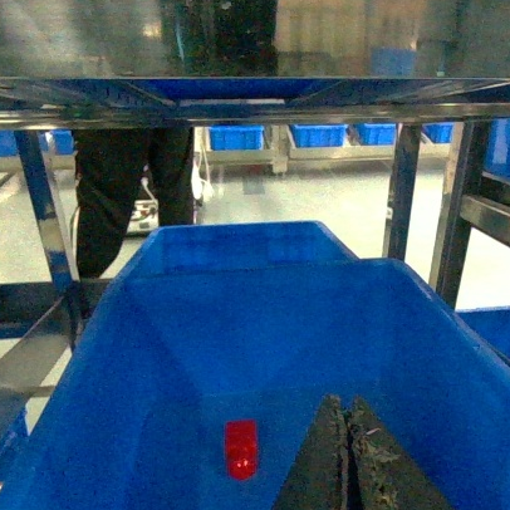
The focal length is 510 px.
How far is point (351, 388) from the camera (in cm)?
62.2
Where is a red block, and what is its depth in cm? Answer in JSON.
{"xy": [241, 449], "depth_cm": 50.4}
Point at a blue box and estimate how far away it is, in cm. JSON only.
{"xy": [493, 364], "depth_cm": 37.9}
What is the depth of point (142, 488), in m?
0.48
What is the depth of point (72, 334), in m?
0.95
